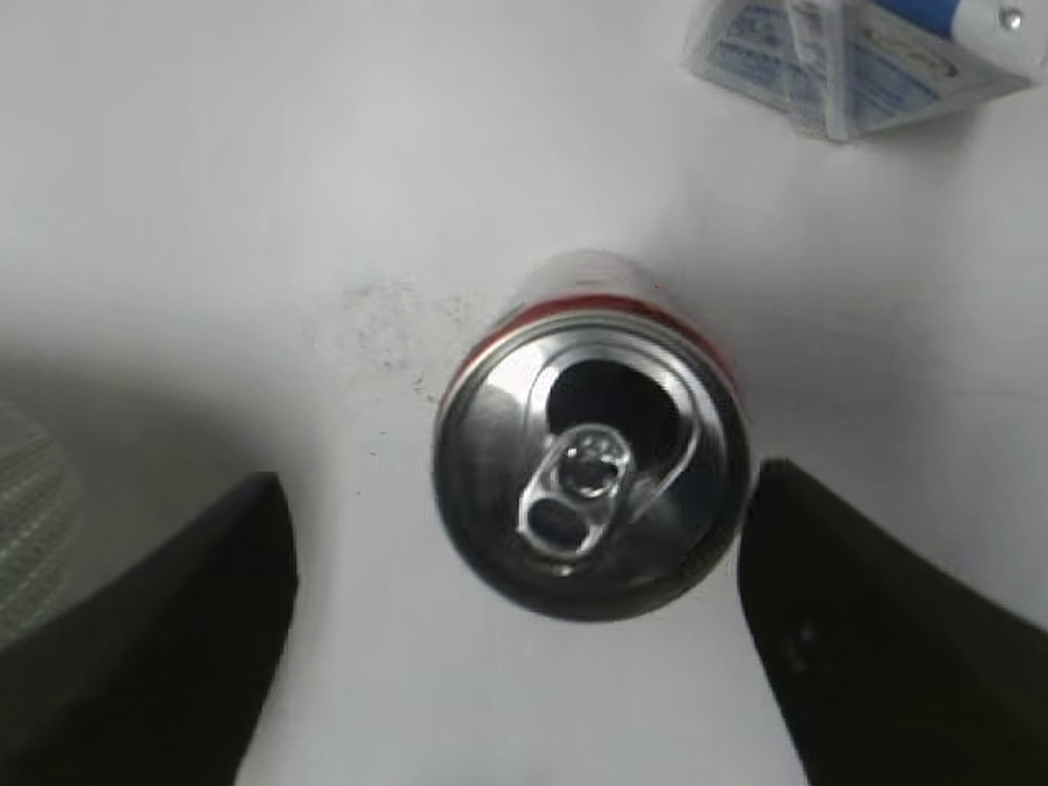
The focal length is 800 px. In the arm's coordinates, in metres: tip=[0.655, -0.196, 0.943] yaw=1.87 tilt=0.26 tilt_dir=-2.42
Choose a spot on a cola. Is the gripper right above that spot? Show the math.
Cola: at (593, 475)
Going straight down, the gripper lands at: (527, 496)
Error right in the image: about 0.010 m
Error up in the image: about 0.003 m
Image right, in the arm's axes = (cos(yaw), sin(yaw)) = (cos(1.87), sin(1.87)) = (-0.295, 0.956)
Image up, in the arm's axes = (-sin(yaw), cos(yaw)) = (-0.956, -0.295)
Move = error right * image right + error up * image up = 0.010 * (-0.295, 0.956) + 0.003 * (-0.956, -0.295) = (-0.006, 0.009) m
New position = tip + move = (0.655, -0.196) + (-0.006, 0.009) = (0.649, -0.187) m
Distance to move = sqrt((-0.006)^2 + 0.009^2) = 0.011 m
Lined up (within 0.02 m)? 0.011 < 0.02, so yes
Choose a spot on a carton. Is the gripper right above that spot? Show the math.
Carton: at (852, 56)
Going straight down, the gripper lands at: (527, 496)
Error right in the image: about 0.068 m
Error up in the image: about 0.081 m
Image right, in the arm's axes = (cos(yaw), sin(yaw)) = (cos(1.87), sin(1.87)) = (-0.295, 0.956)
Image up, in the arm's axes = (-sin(yaw), cos(yaw)) = (-0.956, -0.295)
Move = error right * image right + error up * image up = 0.068 * (-0.295, 0.956) + 0.081 * (-0.956, -0.295) = (-0.097, 0.041) m
New position = tip + move = (0.655, -0.196) + (-0.097, 0.041) = (0.558, -0.155) m
Distance to move = sqrt((-0.097)^2 + 0.041^2) = 0.105 m
Lined up (within 0.02 m)? 0.105 >= 0.02, so no
